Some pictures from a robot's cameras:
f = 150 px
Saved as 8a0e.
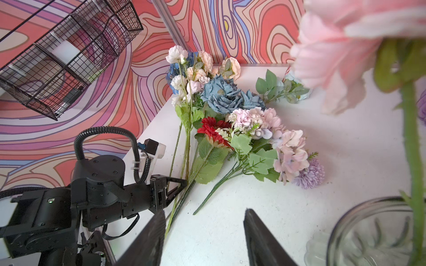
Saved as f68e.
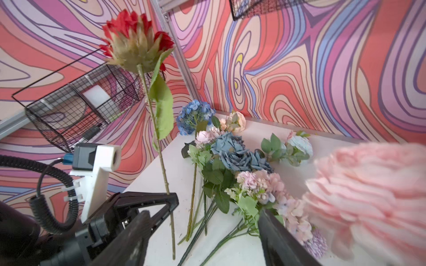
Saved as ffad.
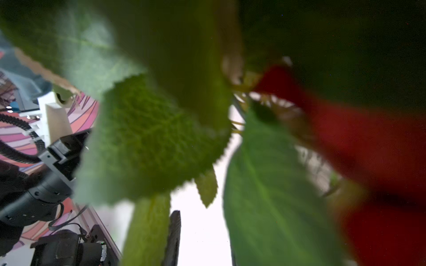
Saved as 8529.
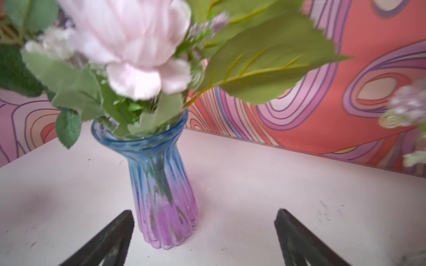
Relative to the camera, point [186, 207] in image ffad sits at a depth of 360 mm.
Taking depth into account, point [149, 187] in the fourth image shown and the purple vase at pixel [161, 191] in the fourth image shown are 17 mm apart.
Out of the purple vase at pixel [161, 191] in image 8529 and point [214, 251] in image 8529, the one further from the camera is point [214, 251] in image 8529.
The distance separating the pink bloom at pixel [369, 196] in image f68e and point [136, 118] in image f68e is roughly 693 mm.
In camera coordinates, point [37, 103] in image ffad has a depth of 196 mm.
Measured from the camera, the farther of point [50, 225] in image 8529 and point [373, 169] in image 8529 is point [373, 169] in image 8529.
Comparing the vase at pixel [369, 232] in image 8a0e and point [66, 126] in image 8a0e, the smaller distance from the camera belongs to the vase at pixel [369, 232] in image 8a0e.
